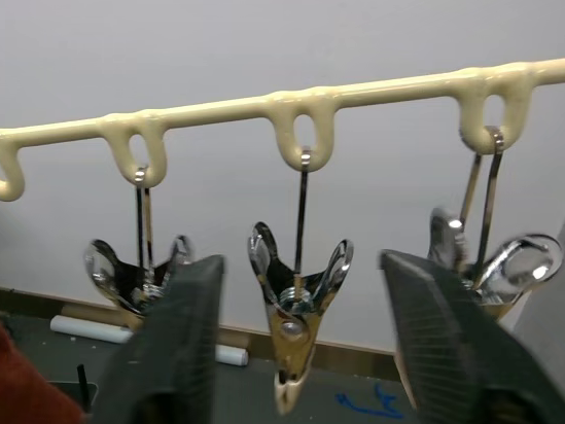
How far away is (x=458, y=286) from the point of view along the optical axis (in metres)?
0.08

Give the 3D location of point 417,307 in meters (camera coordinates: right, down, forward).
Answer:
(0.028, 0.020, 0.083)

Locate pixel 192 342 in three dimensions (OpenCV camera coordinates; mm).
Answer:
(-15, 22, 66)

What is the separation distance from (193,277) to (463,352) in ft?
0.17

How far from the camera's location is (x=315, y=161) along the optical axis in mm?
149

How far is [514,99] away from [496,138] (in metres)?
0.03

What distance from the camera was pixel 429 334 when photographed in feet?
0.25

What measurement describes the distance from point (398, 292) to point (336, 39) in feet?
2.24

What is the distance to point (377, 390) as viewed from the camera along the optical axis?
970mm

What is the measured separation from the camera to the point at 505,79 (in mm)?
139

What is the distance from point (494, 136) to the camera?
128 mm

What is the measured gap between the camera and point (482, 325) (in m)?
0.07

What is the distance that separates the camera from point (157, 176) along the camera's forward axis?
0.17 m

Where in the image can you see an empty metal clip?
(293, 316)

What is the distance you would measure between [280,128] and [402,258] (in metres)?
0.06
